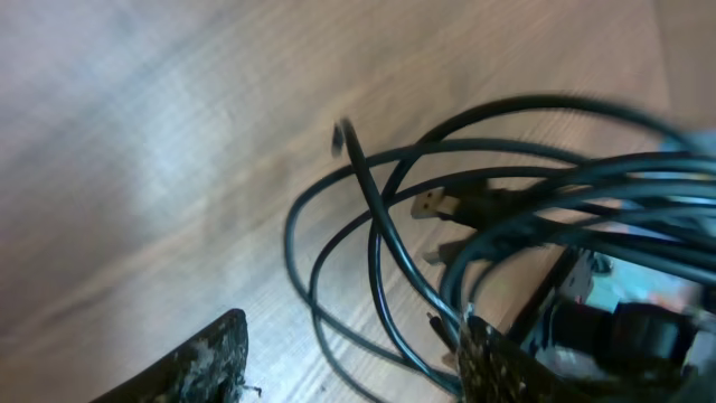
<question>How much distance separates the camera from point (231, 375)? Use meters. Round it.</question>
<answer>About 0.08 meters from the camera.</answer>
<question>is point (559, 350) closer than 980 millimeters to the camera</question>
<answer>yes</answer>
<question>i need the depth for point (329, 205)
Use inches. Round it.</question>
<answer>12 inches, roughly.</answer>
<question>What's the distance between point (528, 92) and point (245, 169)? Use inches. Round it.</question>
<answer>Straight line: 15 inches.</answer>
